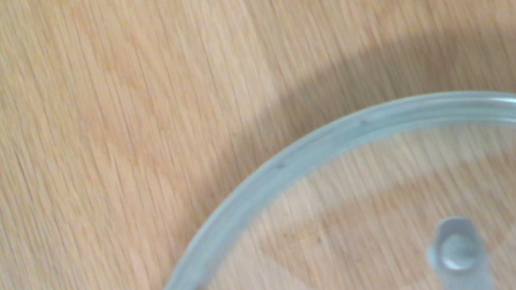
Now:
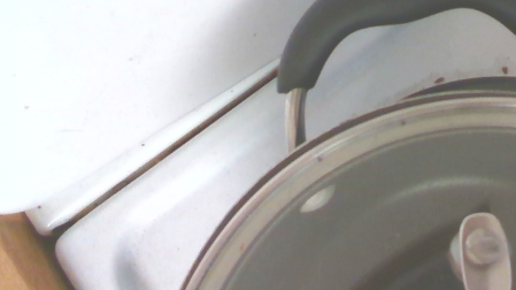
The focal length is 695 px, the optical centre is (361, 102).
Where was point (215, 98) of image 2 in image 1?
out of view
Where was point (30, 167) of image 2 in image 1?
out of view
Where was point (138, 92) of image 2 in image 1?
out of view
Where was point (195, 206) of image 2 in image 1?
out of view
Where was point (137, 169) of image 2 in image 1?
out of view
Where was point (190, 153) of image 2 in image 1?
out of view
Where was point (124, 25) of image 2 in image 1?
out of view
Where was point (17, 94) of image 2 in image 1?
out of view
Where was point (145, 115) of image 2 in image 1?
out of view
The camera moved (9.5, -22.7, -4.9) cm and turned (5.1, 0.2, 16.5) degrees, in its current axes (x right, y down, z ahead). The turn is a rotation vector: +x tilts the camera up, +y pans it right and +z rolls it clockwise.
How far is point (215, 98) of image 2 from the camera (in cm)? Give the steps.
In image 1: out of view, so can't triangulate
Estimated depth ≈ 27.5 cm
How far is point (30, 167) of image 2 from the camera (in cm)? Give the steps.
In image 1: out of view, so can't triangulate
Estimated depth ≈ 24.4 cm
